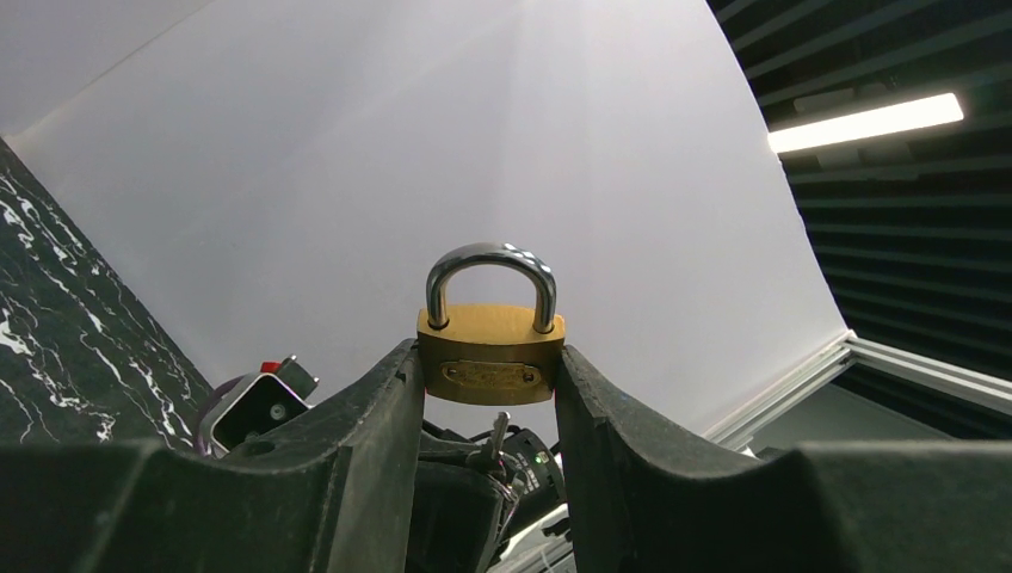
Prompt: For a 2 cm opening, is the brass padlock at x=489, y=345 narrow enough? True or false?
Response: False.

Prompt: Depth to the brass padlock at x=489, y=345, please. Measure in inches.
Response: ~4.9 in.

